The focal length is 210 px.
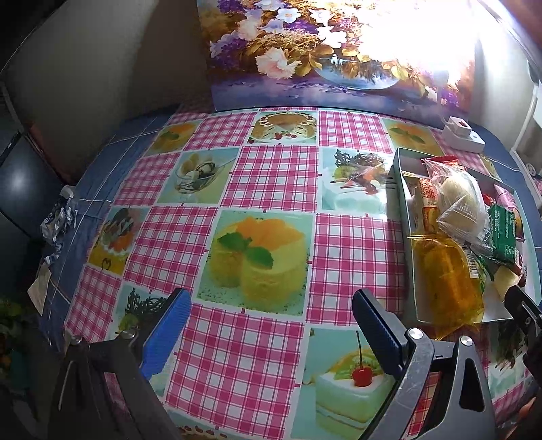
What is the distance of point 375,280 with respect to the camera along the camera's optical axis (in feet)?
0.623

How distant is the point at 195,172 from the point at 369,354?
338 millimetres

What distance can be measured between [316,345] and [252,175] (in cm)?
22.9

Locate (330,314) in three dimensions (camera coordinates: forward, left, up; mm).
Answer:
(182, -58, -79)

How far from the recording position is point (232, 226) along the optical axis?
24.8 cm

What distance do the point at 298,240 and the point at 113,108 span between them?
31.16 inches

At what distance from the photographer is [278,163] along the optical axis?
0.290m

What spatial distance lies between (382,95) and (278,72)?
213 mm

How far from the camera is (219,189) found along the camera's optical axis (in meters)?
0.283

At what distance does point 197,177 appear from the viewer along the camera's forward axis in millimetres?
304

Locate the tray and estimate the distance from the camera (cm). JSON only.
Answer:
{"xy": [403, 203], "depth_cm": 20.1}

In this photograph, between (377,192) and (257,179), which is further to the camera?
(257,179)

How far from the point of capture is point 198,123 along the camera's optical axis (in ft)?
1.311

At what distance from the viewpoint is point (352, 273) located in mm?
198

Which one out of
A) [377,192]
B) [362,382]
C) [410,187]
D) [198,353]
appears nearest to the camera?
[362,382]

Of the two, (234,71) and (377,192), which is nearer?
(377,192)

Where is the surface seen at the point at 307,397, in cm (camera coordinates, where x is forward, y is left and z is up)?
(14.3, -3.4, -15.0)

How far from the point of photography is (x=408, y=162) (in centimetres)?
24.4
